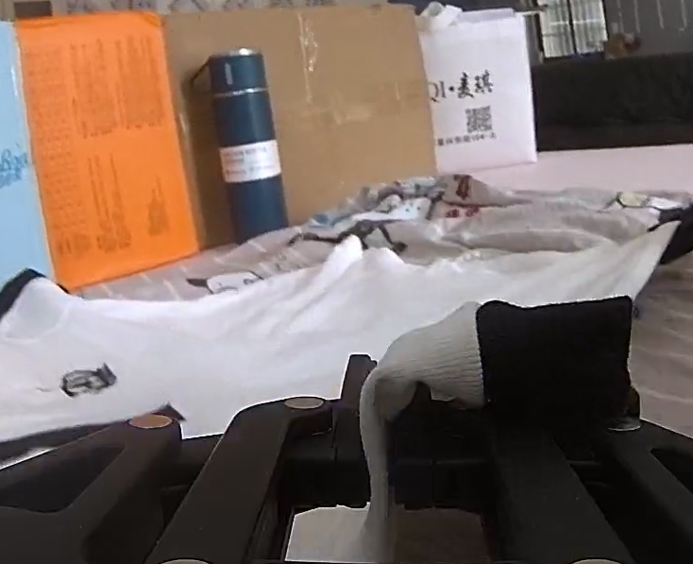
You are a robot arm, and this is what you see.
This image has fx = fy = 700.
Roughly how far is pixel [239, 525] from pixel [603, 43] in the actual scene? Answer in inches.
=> 258.9 in
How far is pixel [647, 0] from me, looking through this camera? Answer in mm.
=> 5588 mm
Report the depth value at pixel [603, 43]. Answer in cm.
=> 582.9 cm
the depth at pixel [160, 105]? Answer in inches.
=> 30.2 in
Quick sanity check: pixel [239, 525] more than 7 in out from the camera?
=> Nope
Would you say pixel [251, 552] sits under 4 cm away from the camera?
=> Nope
